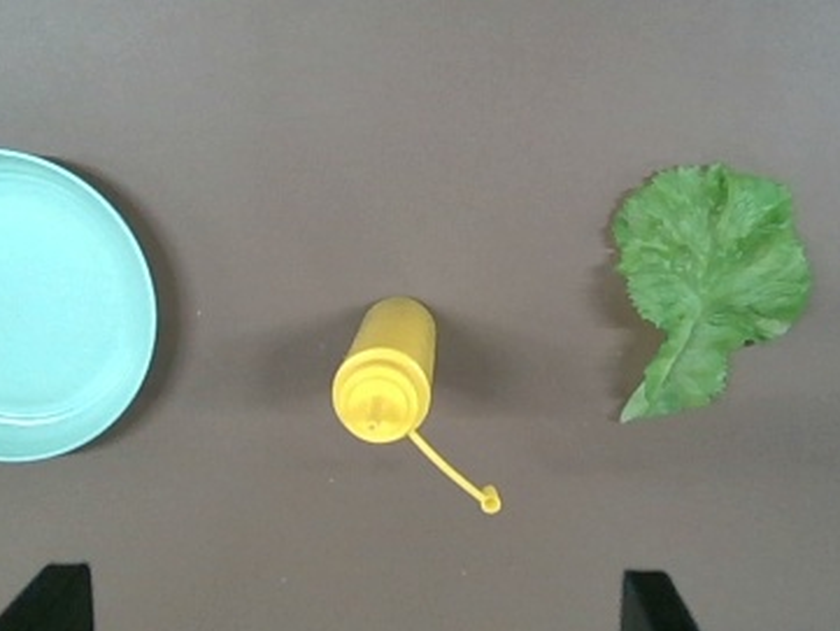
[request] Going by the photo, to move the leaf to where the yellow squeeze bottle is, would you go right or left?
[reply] left
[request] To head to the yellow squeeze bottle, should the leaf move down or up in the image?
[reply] down
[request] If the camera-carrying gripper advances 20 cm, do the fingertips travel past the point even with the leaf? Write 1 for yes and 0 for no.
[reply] 0
